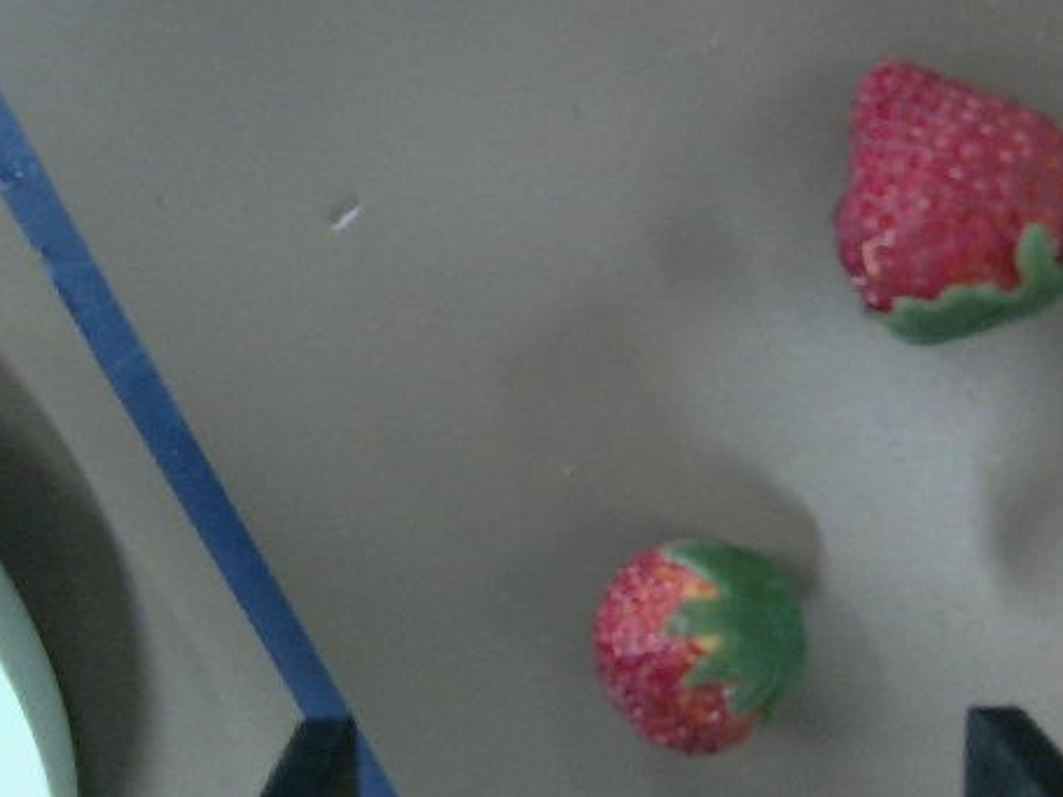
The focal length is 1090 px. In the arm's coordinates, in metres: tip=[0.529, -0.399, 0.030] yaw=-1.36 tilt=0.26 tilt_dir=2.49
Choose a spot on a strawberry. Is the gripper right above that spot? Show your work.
Strawberry: pixel (968, 216)
Going straight down, the gripper lands at: (656, 742)
Offset right in the picture ≈ 0.037 m
Offset up in the picture ≈ 0.080 m
Picture right, in the arm's axes = (cos(yaw), sin(yaw)) = (cos(-1.36), sin(-1.36)) = (0.209, -0.978)
Picture up, in the arm's axes = (-sin(yaw), cos(yaw)) = (0.978, 0.209)
Move = offset right · picture right + offset up · picture up = 0.037 · (0.209, -0.978) + 0.080 · (0.978, 0.209) = (0.086, -0.019) m
Target = tip + move = (0.529, -0.399) + (0.086, -0.019) = (0.615, -0.418) m
Length of the move = √(0.086² + (-0.019)²) = 0.088 m
Lined up (within 0.02 m)? 0.088 ≥ 0.02, so no
